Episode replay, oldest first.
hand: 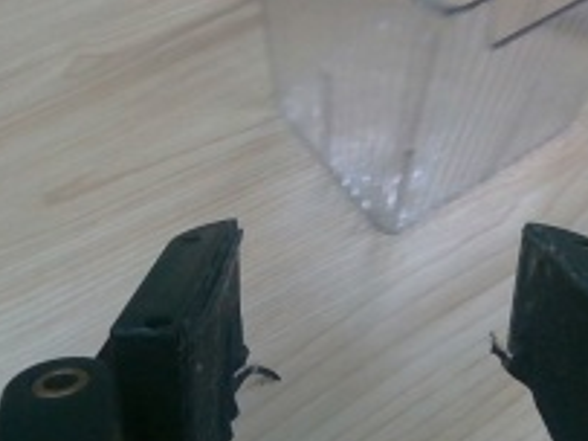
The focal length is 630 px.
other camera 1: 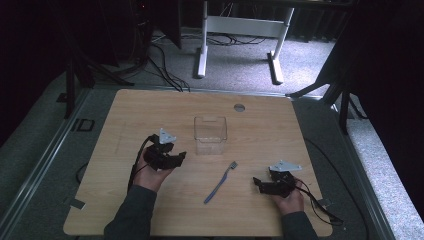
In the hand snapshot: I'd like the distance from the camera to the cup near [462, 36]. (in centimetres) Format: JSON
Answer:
{"estimate_cm": 14.5}
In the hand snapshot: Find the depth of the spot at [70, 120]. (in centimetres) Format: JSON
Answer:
{"estimate_cm": 25.9}
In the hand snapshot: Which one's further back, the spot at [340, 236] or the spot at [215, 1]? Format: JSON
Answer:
{"estimate": "spot at [215, 1]"}
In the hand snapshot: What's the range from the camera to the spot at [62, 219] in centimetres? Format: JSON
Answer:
{"estimate_cm": 23.6}
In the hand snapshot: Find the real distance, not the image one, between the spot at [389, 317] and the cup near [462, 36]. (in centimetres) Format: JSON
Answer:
{"estimate_cm": 10.2}
